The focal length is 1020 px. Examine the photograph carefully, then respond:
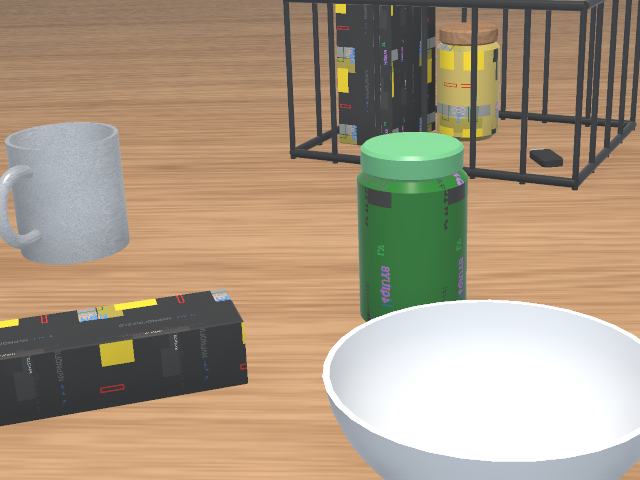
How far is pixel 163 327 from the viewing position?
0.55 m

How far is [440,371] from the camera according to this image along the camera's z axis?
1.705 ft

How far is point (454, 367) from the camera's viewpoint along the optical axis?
0.52 m

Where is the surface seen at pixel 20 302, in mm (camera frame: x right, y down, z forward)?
(-200, 42, 685)

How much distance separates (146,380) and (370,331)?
128 millimetres

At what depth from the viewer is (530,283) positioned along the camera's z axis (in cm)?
68.3

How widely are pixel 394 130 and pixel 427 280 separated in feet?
1.43

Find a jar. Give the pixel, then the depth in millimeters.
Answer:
(411, 222), 580 millimeters

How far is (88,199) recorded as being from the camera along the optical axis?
2.424 ft

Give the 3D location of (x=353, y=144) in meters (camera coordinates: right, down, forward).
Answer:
(0.034, -0.097, 1.037)

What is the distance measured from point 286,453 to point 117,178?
1.083ft

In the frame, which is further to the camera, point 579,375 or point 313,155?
point 313,155

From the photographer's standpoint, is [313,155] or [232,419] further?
[313,155]

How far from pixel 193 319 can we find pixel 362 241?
11.5 cm

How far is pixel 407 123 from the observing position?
3.373ft

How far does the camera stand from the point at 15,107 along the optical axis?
4.148ft

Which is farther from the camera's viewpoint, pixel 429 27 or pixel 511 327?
pixel 429 27

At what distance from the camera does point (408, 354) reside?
1.694 ft
